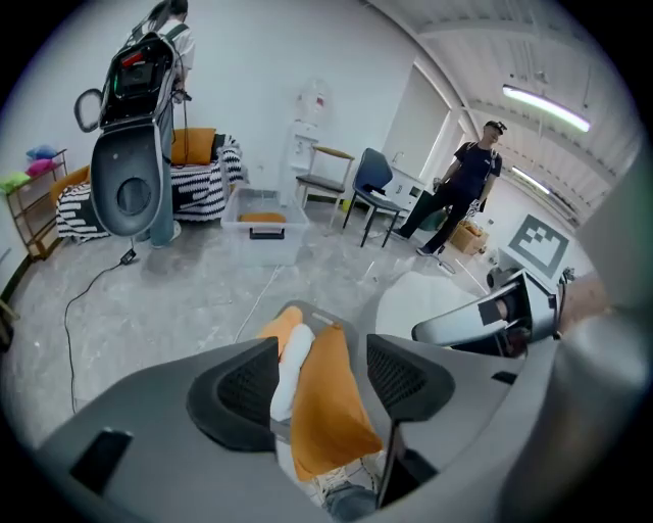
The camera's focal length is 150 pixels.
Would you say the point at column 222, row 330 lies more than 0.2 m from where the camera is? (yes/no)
Yes.

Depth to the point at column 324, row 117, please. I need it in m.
1.212 m.

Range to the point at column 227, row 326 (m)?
0.543 m.

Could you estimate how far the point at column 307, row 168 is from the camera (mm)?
1357 mm.

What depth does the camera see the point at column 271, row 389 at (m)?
0.077 m.

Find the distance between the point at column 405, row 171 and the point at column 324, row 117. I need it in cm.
115.9 cm.

